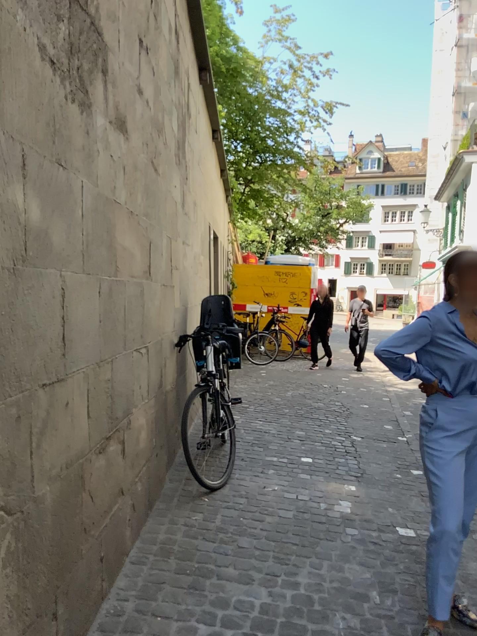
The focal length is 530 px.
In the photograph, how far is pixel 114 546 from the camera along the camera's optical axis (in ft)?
7.82

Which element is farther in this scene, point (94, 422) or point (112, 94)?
point (112, 94)

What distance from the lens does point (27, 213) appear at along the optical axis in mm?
1504

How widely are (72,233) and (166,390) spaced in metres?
2.26

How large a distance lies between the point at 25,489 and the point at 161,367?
2.13 m

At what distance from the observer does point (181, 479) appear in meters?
3.64

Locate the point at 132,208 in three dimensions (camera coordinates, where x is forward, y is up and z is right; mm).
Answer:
(2691, 548, -550)

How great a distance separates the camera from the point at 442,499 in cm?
207

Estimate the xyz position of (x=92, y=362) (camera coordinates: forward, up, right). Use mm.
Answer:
(2059, -182, -576)

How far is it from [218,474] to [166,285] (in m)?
1.40

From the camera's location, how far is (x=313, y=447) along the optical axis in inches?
186

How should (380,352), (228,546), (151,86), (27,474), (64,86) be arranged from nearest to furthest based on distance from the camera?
(27,474)
(64,86)
(380,352)
(228,546)
(151,86)

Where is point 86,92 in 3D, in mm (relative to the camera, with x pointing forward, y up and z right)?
(2029, 862, -587)

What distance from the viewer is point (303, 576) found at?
250 centimetres

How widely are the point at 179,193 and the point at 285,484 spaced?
8.19 feet

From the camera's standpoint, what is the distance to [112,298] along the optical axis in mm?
2338

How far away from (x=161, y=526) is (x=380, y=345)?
1.61 meters

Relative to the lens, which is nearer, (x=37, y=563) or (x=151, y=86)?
(x=37, y=563)

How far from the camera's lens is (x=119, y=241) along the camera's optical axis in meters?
2.46

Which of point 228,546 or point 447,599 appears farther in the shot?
point 228,546

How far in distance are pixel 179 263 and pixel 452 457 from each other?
9.46ft

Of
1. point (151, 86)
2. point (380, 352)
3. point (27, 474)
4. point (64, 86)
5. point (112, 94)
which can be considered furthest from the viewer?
point (151, 86)

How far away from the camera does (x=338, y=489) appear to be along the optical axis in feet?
12.2
